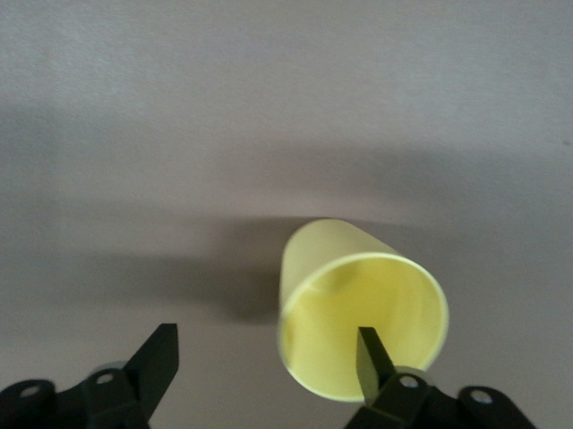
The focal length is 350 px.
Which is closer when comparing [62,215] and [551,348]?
[62,215]

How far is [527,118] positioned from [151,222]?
24.4 cm

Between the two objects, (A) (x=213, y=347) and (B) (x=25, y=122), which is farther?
(A) (x=213, y=347)

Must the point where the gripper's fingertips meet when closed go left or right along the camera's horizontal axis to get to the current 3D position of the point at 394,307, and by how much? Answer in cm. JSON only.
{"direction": "right", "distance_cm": 6.7}

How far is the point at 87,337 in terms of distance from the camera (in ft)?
0.747

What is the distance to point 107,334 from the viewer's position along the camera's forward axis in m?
0.229

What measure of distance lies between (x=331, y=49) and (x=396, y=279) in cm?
13.3

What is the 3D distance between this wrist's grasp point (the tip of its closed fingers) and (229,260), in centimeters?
7.4

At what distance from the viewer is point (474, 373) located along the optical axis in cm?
27.5

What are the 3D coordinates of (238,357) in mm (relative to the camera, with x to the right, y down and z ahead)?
(-36, 99, 246)

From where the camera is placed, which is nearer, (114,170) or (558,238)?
(114,170)

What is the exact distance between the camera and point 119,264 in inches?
8.49

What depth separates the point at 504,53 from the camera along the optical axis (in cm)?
20.4

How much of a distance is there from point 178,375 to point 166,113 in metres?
0.179

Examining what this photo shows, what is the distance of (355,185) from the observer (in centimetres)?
21.8

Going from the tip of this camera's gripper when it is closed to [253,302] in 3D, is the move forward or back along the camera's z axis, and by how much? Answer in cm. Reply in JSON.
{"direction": "forward", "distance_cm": 7.0}

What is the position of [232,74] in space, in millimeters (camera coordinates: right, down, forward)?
(-31, -79, 191)

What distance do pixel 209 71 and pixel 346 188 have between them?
105 millimetres

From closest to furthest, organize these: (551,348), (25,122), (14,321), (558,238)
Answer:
1. (25,122)
2. (14,321)
3. (558,238)
4. (551,348)

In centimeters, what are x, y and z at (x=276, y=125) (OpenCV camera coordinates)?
(-0.8, -5.4, 20.2)

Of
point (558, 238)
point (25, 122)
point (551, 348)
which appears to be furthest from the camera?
point (551, 348)

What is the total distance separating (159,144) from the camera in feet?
0.646

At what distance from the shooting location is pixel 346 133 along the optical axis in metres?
0.208

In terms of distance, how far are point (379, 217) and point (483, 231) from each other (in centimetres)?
7.7

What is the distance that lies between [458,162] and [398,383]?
162 mm

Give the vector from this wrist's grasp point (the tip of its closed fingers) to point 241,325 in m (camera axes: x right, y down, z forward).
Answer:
(-0.023, 0.012, 0.074)

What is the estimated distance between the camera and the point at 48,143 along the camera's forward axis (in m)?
0.190
